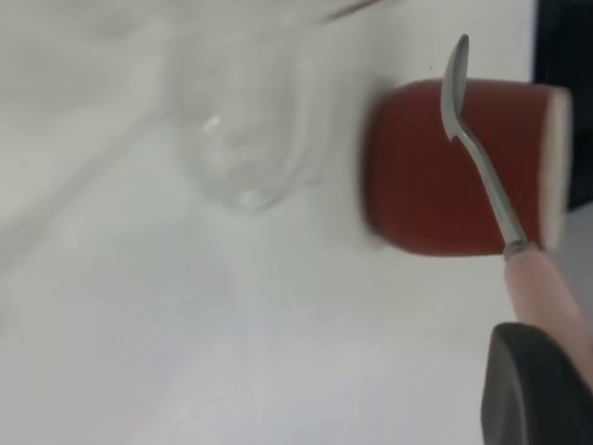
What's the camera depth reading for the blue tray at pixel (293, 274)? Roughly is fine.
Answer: There isn't a blue tray in this view.
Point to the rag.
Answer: No rag in view, so I can't say.
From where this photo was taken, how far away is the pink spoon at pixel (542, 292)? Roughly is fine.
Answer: 13 centimetres
